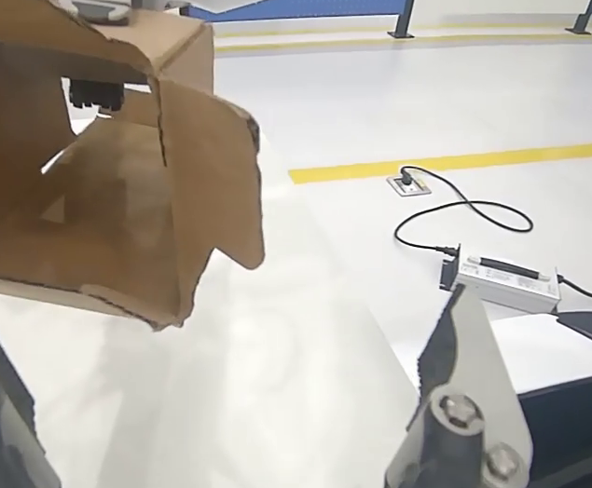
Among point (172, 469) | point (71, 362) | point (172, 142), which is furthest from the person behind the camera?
point (71, 362)

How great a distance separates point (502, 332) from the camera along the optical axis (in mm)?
695

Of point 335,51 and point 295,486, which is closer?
point 295,486

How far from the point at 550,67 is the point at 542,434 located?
2868 mm

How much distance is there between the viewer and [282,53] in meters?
2.85

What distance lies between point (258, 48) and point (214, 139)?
120.34 inches

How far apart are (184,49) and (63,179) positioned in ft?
0.34

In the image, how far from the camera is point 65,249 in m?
0.15

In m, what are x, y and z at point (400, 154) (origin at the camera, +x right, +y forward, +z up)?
(0.410, 1.883, 0.356)

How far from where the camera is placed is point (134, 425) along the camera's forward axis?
0.786 ft

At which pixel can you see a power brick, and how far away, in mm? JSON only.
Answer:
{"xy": [505, 277], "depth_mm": 1225}

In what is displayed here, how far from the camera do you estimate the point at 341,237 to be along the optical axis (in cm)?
143.9

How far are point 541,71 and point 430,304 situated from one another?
221.2 cm

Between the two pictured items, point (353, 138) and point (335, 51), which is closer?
point (353, 138)

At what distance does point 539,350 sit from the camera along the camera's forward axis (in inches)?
26.09

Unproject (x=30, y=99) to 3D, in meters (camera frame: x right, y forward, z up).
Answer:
(-0.108, 0.170, 0.060)

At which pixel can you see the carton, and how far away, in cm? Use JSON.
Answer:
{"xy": [22, 139], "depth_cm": 16.6}

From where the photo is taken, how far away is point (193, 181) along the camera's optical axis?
0.11 metres

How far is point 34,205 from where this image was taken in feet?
0.55
